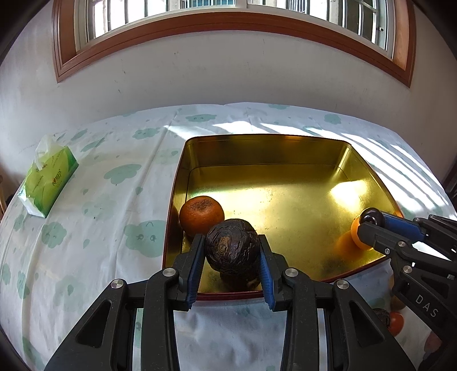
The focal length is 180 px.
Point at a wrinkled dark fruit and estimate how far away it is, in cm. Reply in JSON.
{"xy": [232, 247], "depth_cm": 10.0}
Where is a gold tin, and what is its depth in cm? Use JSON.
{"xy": [286, 148], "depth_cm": 22.8}
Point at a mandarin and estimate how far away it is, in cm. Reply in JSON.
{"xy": [201, 215], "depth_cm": 15.1}
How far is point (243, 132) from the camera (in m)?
0.311
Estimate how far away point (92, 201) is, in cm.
19.9
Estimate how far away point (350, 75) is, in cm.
41.4
